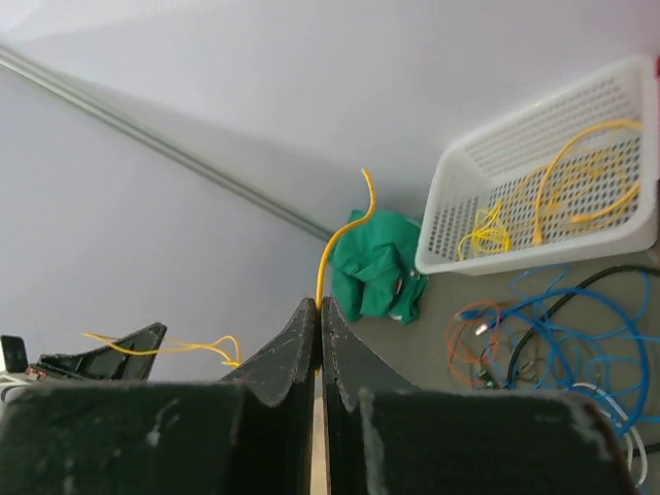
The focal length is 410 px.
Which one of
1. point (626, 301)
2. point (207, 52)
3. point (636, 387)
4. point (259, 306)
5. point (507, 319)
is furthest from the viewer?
point (259, 306)

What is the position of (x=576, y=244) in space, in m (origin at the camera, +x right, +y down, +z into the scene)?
(0.277, -0.007, 0.449)

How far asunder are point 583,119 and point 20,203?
3.286 feet

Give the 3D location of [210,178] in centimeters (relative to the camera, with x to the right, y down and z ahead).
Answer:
(-29.5, -17.8, 100.0)

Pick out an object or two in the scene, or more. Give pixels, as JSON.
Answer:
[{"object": "cable", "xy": [327, 253]}]

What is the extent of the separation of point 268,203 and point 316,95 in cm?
39.4

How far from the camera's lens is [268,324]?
99.4cm

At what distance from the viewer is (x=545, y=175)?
637 mm

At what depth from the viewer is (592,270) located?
0.53 m

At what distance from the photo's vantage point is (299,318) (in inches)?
4.61

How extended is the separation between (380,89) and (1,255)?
75.3 centimetres

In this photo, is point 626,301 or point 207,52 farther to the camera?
point 207,52

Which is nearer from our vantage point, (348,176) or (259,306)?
(348,176)

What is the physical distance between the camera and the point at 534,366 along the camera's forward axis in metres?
0.53

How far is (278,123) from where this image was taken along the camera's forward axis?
2.663 feet

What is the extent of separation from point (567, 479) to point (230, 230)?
1009mm

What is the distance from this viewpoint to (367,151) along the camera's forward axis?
0.82m

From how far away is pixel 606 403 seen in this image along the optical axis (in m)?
0.45
